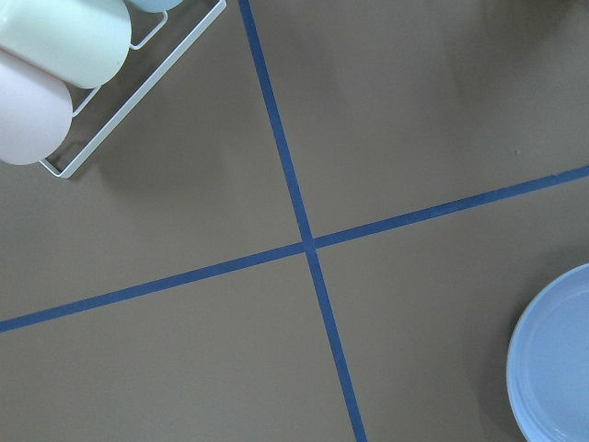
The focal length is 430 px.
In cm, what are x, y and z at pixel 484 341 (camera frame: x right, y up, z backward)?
(17.2, -10.7, -38.7)

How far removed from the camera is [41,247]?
1.320 feet

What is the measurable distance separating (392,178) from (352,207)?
0.150ft

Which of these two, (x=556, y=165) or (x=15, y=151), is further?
(x=556, y=165)

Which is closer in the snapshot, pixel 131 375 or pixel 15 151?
pixel 15 151

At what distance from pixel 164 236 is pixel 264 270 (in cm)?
9.9

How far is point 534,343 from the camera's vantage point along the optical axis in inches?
14.89

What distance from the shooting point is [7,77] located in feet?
0.956

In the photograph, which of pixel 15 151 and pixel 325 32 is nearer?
pixel 15 151

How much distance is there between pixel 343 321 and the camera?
1.286 feet

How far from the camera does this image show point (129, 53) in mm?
403

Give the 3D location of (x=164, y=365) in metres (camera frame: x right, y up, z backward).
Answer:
(-0.121, -0.131, -0.396)

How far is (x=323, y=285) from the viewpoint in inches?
15.48

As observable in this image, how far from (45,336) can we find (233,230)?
0.666ft

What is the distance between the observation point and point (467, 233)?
0.390m

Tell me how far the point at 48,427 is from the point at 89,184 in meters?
0.231

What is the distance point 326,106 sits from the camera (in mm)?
396

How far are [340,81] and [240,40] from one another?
102 mm

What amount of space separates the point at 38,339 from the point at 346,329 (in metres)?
0.289

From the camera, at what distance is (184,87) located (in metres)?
0.401

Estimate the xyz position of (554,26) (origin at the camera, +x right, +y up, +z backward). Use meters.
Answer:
(0.238, 0.181, -0.391)
